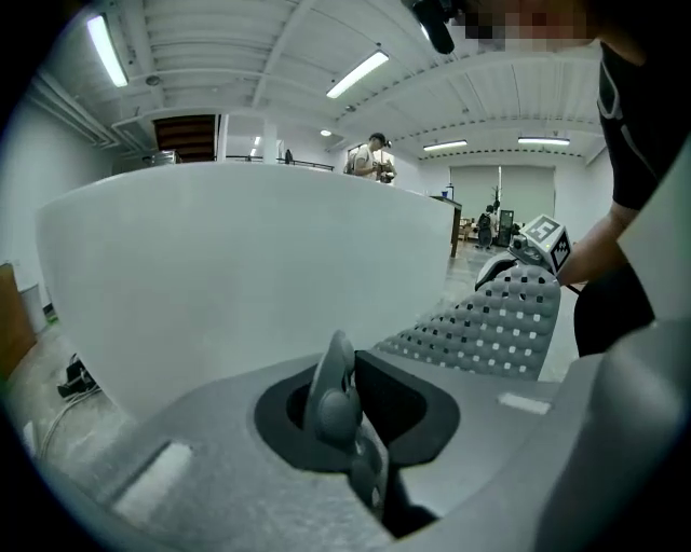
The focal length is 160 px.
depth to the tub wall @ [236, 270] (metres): 0.23
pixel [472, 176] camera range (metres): 4.11
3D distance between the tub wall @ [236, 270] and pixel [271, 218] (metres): 0.10
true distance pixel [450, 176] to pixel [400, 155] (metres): 1.94
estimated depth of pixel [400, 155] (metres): 4.39
